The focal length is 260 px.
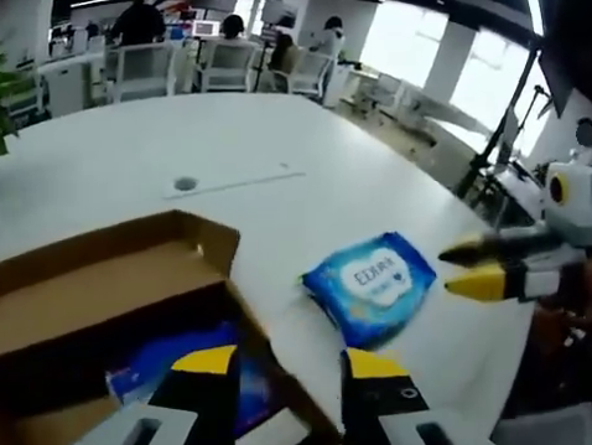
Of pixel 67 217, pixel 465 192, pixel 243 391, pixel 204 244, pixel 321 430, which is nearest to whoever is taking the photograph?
pixel 321 430

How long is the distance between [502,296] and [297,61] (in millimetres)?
2934

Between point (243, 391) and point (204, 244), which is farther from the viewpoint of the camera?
point (204, 244)

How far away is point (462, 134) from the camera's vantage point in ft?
6.684

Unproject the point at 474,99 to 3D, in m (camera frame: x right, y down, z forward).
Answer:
(3.201, -2.181, 3.460)

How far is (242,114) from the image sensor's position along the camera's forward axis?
2.432ft

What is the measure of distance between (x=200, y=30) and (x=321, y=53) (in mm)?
1456

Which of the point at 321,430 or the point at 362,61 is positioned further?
the point at 362,61

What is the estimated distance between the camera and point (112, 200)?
0.351 m

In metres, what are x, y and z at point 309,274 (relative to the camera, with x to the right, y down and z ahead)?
(0.015, 0.060, 0.295)

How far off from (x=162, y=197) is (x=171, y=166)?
10.0 cm

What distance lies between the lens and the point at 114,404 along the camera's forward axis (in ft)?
0.500

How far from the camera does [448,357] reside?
0.920 ft

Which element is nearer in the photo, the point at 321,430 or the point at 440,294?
the point at 321,430

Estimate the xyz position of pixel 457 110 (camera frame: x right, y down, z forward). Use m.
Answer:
(2.913, -1.999, 3.719)

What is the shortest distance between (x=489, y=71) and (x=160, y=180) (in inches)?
205.17

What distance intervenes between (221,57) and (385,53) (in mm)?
3875

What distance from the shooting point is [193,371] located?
0.073 metres

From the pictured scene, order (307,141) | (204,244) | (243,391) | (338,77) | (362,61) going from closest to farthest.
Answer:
(243,391) < (204,244) < (307,141) < (338,77) < (362,61)

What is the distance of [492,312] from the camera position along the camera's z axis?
36.0cm

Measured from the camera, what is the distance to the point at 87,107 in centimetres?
205.1

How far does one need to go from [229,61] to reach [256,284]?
2.410m

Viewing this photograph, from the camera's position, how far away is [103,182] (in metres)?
0.374
